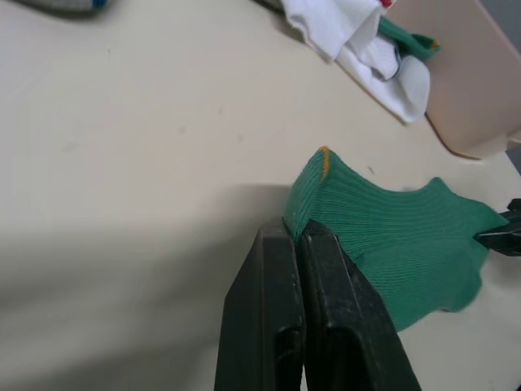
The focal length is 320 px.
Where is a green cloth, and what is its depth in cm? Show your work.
Pixel: (422, 46)
Opposite edges: (400, 54), (409, 34)
Span in the image = sqrt((409 - 400)**2 + (54 - 34)**2) = 22 px
True span ~ 2.1 cm
Depth = focal length * true span / span in the image = 320 * 2.1 / 22 = 30.5 cm
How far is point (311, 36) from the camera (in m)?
0.260
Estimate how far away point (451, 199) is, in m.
0.236
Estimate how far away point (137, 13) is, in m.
0.165
